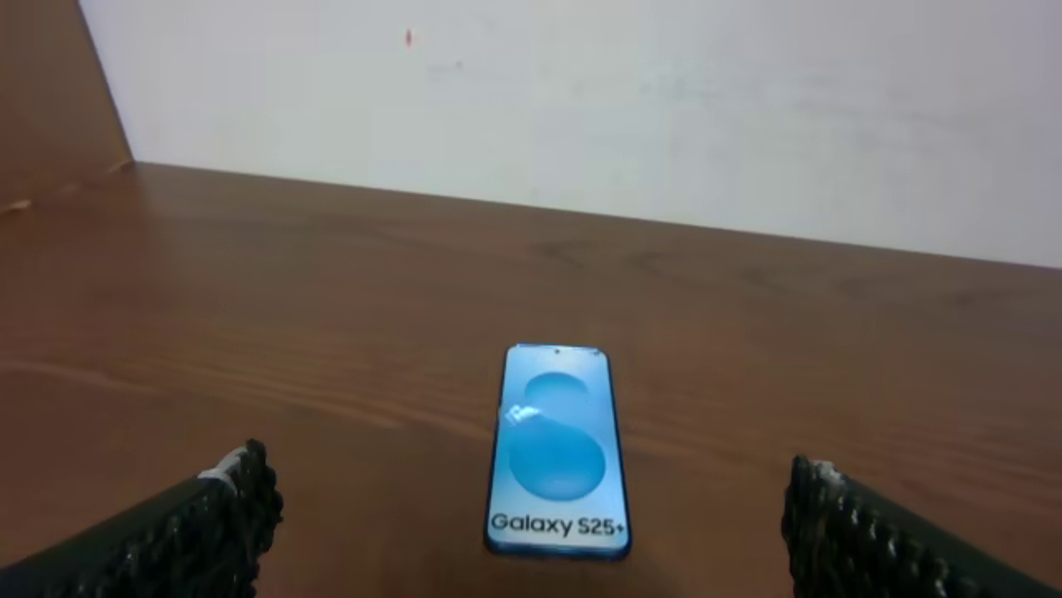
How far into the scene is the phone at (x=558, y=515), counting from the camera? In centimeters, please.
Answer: Maybe 28.2 cm.
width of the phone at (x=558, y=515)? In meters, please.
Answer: roughly 0.074 m
